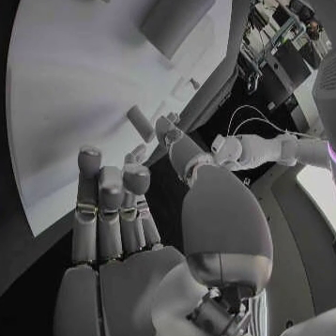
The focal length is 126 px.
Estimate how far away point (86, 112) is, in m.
0.09
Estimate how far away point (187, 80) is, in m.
0.20
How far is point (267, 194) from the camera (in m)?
2.04
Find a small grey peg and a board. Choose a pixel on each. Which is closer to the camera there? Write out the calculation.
Small grey peg: at (140, 122), depth: about 13.5 cm
Board: at (65, 90), depth: about 6.0 cm
Comparison: 6.0 < 13.5
Closer: board
